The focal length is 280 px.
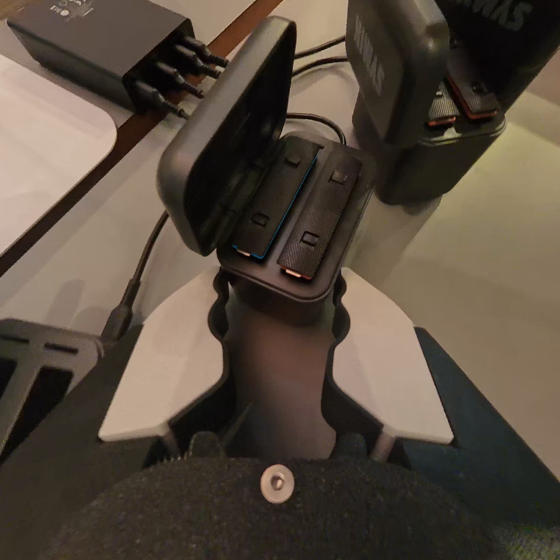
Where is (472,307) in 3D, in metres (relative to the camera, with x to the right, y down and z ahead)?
(0.105, 0.016, 0.151)

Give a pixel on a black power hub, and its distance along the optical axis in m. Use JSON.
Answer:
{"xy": [104, 48], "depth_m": 0.184}

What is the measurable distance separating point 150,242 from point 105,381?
96 millimetres

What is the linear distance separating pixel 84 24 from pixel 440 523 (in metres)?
0.297

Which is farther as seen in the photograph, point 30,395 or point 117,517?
point 30,395

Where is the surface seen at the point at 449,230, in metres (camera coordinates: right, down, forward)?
(0.102, -0.029, 0.168)

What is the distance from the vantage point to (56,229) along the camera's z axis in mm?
167

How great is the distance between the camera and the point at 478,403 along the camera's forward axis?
0.066 m

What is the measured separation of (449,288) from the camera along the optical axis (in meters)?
0.155

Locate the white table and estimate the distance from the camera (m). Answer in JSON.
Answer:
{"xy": [508, 246], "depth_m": 0.164}

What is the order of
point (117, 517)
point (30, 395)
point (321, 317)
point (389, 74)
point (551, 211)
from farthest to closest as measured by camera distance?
point (551, 211), point (321, 317), point (389, 74), point (30, 395), point (117, 517)

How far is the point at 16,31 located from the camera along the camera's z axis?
19.4cm

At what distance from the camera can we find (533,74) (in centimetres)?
15.3

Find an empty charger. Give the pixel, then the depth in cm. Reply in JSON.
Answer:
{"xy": [10, 390], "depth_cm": 9.0}

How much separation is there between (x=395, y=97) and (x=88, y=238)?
173 mm

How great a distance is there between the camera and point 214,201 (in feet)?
0.311

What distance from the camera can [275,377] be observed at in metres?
0.138

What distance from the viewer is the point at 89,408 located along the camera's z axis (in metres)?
0.064

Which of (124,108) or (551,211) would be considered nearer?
(551,211)

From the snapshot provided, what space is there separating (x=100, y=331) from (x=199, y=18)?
0.843ft

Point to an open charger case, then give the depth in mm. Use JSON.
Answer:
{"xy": [295, 217], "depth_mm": 112}
